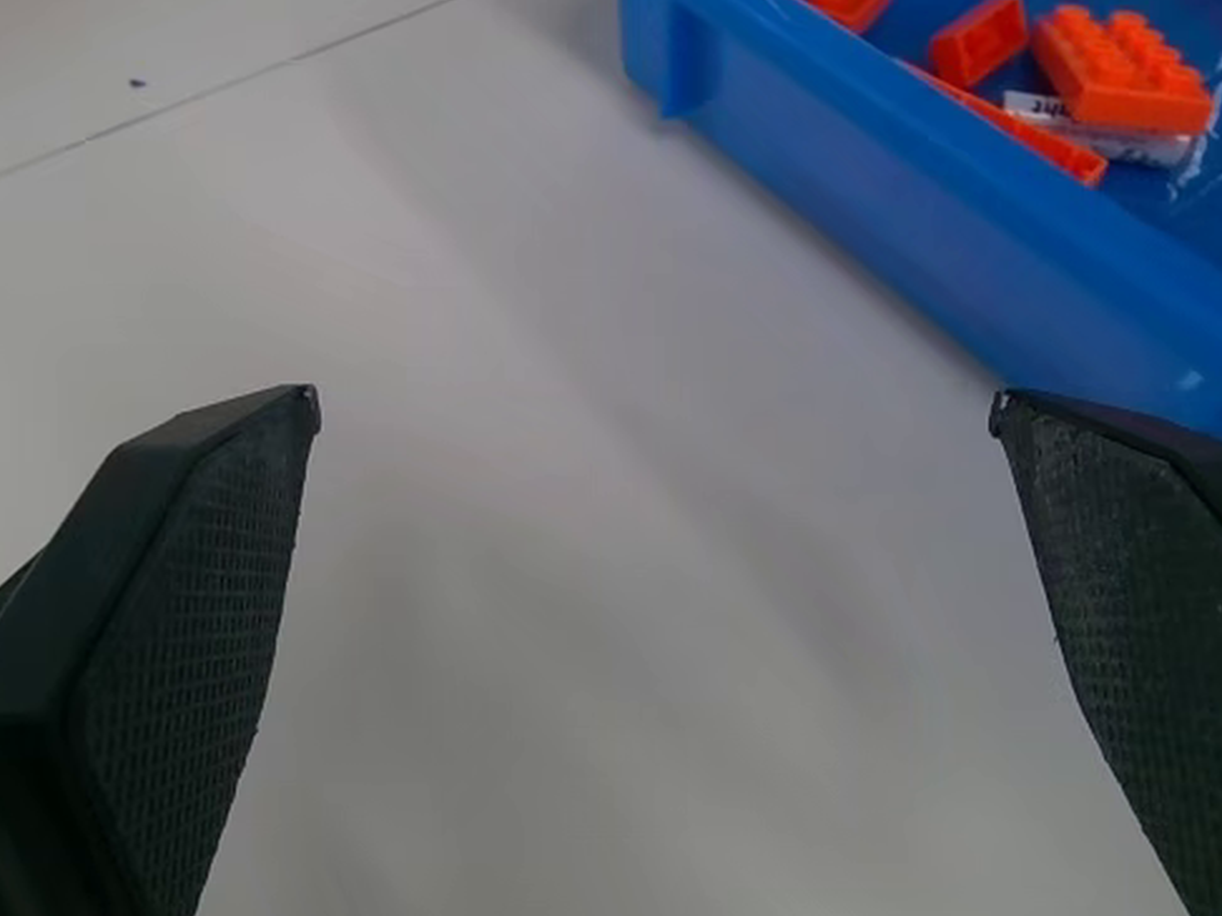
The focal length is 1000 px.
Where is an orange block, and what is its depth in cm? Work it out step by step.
Position in the image: (1115, 76)
Endpoints: (1036, 59), (1200, 80)
Size in pixels = √((1200 - 1036)² + (80 - 59)²) = 165 px
Actual size ≈ 3.9 cm
Depth = focal length × actual size / size in pixels = 1000 × 3.9 / 165 = 23.6 cm
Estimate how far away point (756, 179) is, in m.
0.25
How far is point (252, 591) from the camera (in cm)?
8.3
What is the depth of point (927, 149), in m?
0.17
